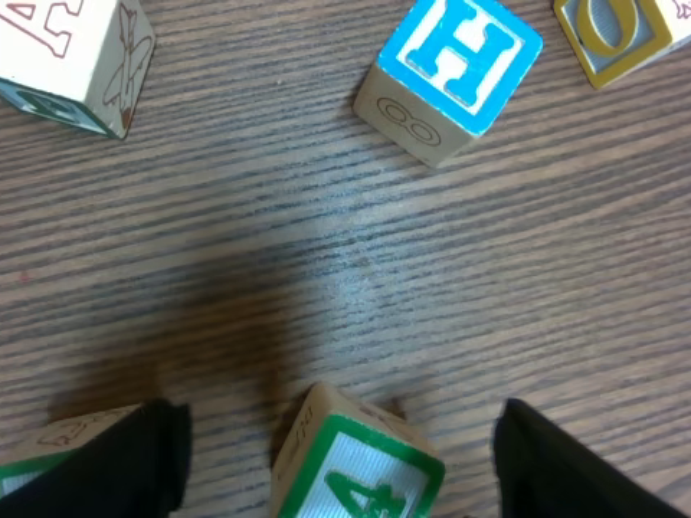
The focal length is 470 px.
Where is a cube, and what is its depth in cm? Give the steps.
Pixel: (459, 52)
Edge pixels: (394, 34), (500, 112)
Span in the image = √((500 - 394)² + (112 - 34)²) = 132 px
Physical span ≈ 3.0 cm
Distance from the camera = focal length · physical span / span in the image = 470 · 3.0 / 132 = 10.7 cm
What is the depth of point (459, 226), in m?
0.136
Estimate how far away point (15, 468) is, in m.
0.092
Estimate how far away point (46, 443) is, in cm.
10.1
